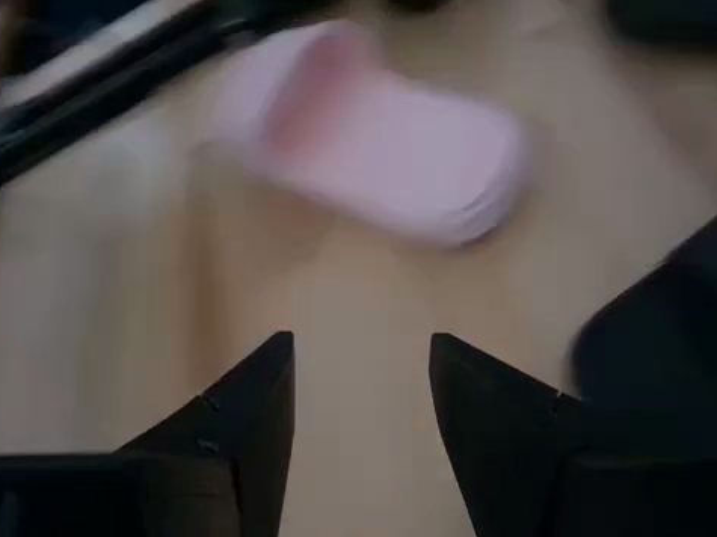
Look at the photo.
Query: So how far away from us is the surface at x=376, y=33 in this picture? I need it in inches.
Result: around 15.2 in
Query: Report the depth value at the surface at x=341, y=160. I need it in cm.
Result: around 28.7 cm
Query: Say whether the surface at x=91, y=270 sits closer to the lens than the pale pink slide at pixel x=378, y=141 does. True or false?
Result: false
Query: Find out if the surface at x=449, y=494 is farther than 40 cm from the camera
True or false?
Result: false
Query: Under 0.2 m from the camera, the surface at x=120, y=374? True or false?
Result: false
